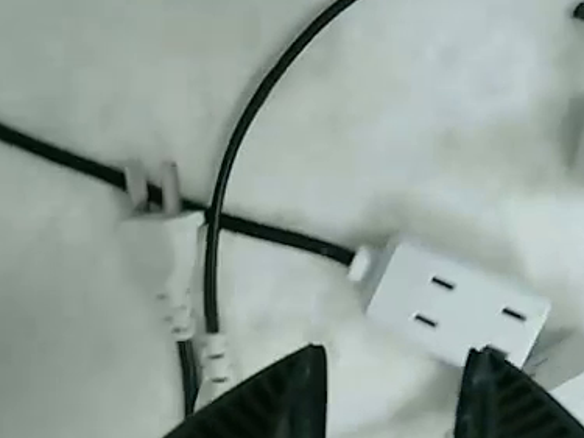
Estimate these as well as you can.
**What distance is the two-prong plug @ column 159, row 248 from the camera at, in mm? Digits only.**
219

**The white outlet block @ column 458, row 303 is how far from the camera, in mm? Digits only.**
196

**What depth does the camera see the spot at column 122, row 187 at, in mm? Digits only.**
215

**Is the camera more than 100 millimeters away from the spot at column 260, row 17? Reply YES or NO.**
YES.

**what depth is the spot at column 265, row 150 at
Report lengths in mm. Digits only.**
212

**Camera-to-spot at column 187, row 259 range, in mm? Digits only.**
219

